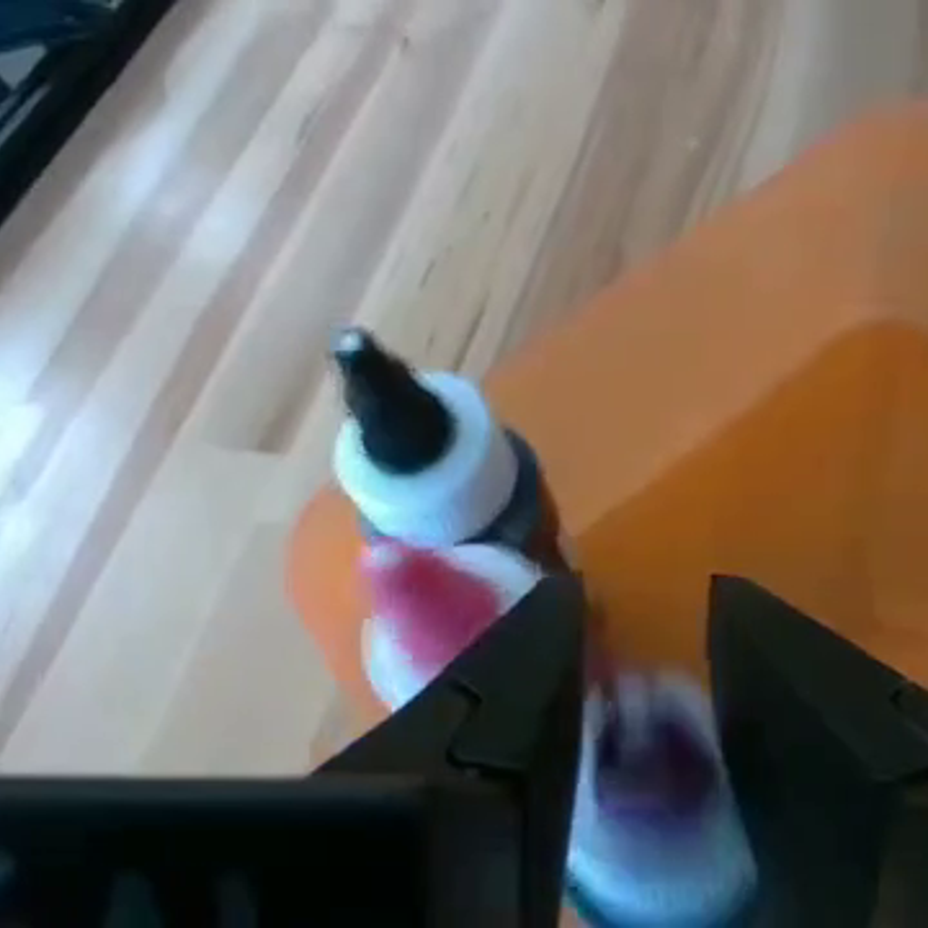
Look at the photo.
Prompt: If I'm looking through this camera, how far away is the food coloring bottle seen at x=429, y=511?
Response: 13.0 cm

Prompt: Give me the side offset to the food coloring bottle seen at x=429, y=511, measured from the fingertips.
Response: left: 3.4 cm

